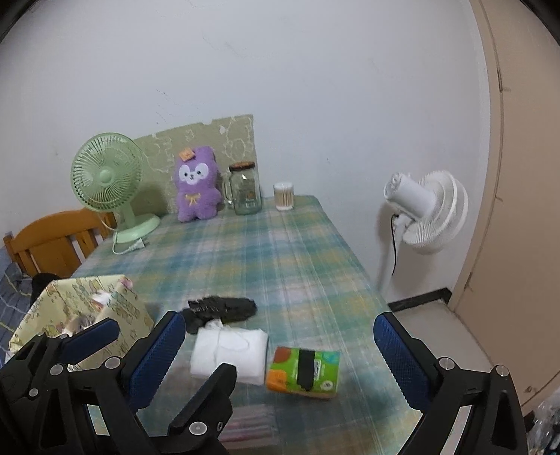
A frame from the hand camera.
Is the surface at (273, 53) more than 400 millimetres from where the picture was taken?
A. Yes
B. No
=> A
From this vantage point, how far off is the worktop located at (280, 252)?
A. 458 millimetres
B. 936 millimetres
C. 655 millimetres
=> A
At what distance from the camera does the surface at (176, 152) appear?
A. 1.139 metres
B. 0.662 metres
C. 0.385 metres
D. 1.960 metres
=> B
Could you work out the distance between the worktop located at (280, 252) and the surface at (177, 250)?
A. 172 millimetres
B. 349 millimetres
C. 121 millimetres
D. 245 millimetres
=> D
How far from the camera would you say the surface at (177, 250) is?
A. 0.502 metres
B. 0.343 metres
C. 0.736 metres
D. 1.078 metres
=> A
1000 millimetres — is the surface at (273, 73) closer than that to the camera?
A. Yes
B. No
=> A
